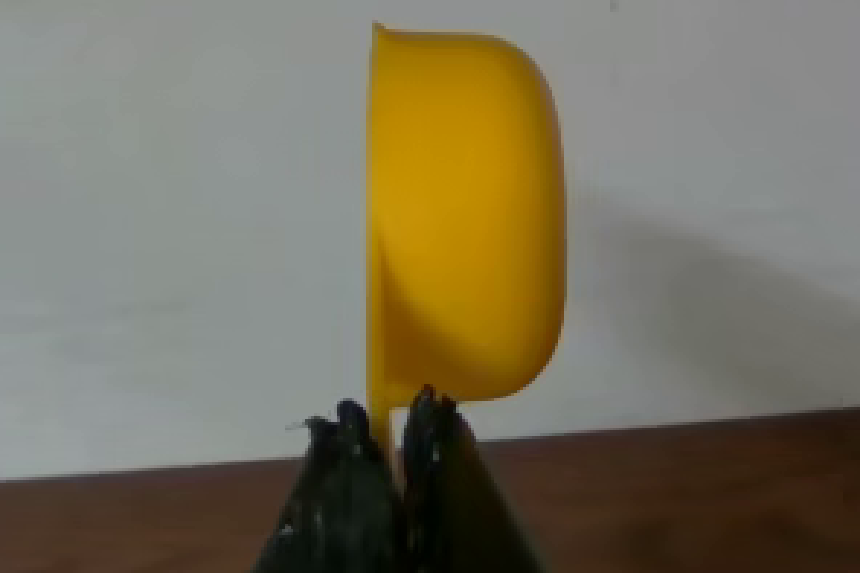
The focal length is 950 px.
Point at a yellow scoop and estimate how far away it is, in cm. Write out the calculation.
Location: (466, 167)
Endpoints: (370, 237), (562, 237)
Span in pixels = 562 - 370 = 192 px
True span ≈ 2.2 cm
Depth = focal length · true span / span in pixels = 950 · 2.2 / 192 = 10.9 cm
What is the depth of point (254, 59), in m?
0.465
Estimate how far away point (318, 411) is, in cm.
59.8
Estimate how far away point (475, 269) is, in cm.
10.2
